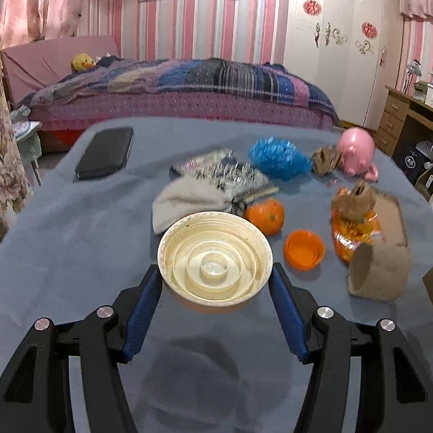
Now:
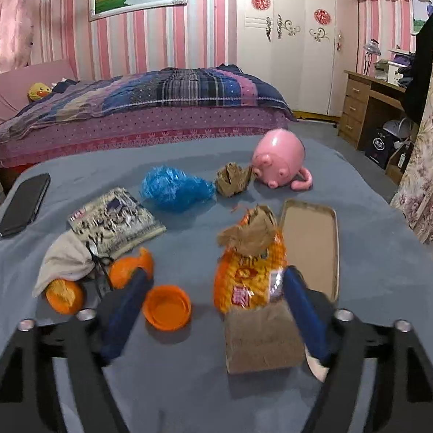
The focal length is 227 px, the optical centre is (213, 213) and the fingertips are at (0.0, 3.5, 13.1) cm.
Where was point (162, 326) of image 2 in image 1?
[299, 265]
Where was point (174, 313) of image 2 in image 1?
[309, 256]
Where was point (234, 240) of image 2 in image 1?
[345, 205]
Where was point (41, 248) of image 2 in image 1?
[141, 192]
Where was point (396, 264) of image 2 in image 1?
out of view
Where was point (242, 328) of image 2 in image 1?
[381, 253]
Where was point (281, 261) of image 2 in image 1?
[376, 226]
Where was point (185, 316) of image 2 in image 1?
[318, 259]
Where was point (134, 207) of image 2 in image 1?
[248, 166]
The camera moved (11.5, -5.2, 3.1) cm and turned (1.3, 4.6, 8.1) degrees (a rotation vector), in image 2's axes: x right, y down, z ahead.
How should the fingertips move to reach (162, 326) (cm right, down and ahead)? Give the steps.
Same point in image 1: (299, 265)
Lens distortion: too large to triangulate
Depth by eye ≈ 16.8 cm
Right of the camera ≈ -4.2 cm
Down from the camera ≈ 9.4 cm
Offset = (right, down, depth) - fingertips = (-4.2, 9.4, 16.8) - (0.0, 3.5, 13.1) = (-4.2, 5.9, 3.7) cm
Between the fingers? no
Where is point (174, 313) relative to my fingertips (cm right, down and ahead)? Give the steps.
Same point in image 1: (309, 256)
Lens distortion: too large to triangulate
Depth by eye ≈ 17.8 cm
Right of the camera ≈ -3.4 cm
Down from the camera ≈ 8.6 cm
Offset = (right, down, depth) - fingertips = (-3.4, 8.6, 17.8) - (0.0, 3.5, 13.1) = (-3.4, 5.1, 4.7) cm
Between the fingers? no
